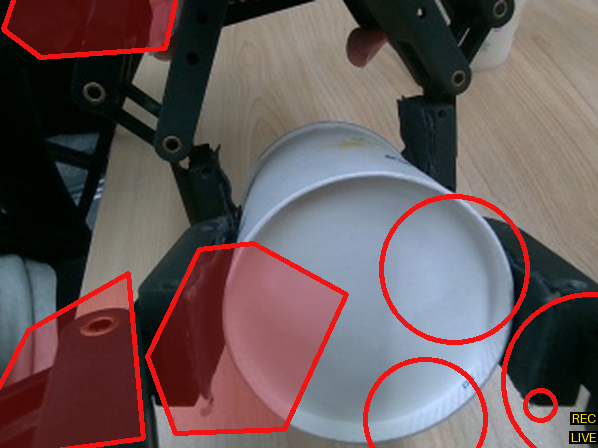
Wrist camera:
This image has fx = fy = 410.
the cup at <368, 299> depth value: 74 mm
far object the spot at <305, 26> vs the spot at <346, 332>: The spot at <305, 26>
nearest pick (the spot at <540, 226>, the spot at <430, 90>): The spot at <430, 90>
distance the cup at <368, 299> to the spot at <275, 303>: 17 mm
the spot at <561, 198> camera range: 215 mm
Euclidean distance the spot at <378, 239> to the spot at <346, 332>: 19 mm
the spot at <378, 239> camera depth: 71 mm
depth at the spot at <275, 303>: 75 mm
